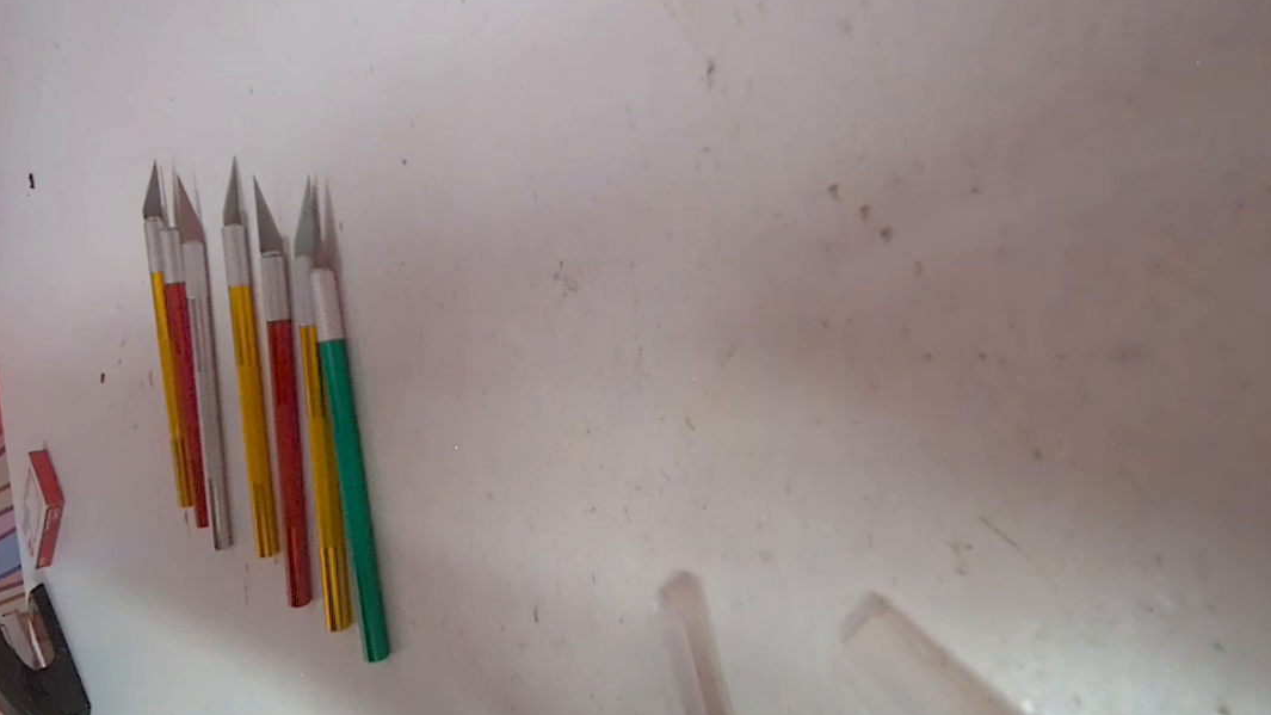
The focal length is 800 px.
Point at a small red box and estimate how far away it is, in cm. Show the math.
Location: (47, 503)
Opposite edges: (39, 569), (48, 452)
Span in pixels = √((48 − 39)² + (569 − 452)²) = 117 px
Actual span ≈ 7.2 cm
Distance = focal length × actual span / span in pixels = 800 × 7.2 / 117 = 49.2 cm
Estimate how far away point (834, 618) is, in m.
0.148
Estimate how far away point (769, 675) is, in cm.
15.9
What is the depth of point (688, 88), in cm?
15.7
